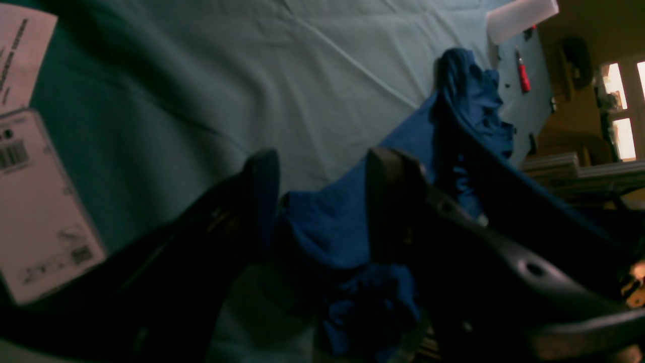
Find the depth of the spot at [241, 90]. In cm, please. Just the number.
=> 23.6
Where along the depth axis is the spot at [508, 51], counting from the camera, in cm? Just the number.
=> 75.3
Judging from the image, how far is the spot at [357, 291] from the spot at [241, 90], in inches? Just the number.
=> 8.6
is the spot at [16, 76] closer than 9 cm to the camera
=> no
